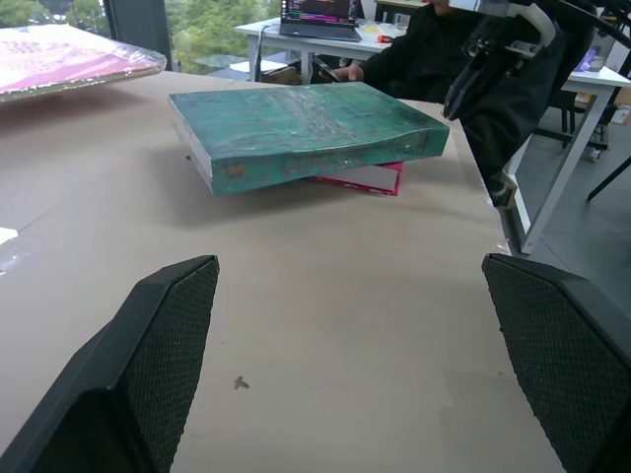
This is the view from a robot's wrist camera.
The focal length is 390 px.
Please identify which of the point at (354,101) and the point at (461,386) is nearest the camera.
Answer:
The point at (461,386).
Please identify which of the point at (425,235) and the point at (339,18) is nearest the camera.
Answer:
The point at (425,235).
Please identify which of the point at (36,70) and the point at (472,81) is nearest the camera.
Answer:
The point at (472,81).
